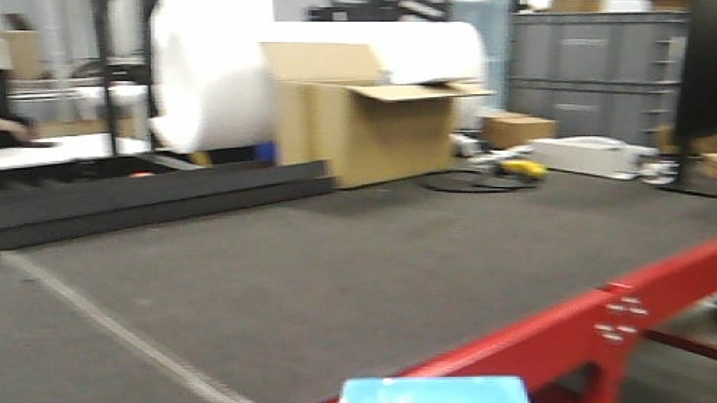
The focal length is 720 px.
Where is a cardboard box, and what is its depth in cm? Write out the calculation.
Location: (506, 131)
Edge pixels: (483, 130), (555, 130)
Apparent size = 555 − 483 = 72 px
True size ≈ 22.7 cm
Distance from the camera = focal length × true size / apparent size = 720 × 22.7 / 72 = 227.0 cm
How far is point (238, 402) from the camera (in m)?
0.78
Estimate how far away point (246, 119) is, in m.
1.92
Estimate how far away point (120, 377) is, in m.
0.83
